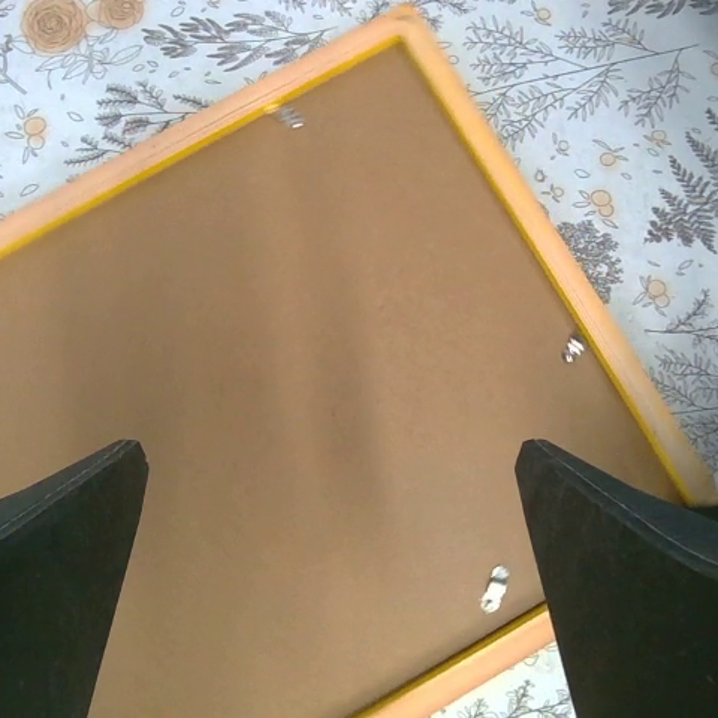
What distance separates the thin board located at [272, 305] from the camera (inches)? 14.1
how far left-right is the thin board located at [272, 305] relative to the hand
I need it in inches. left by 1.5
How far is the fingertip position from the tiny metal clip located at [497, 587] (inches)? 9.0
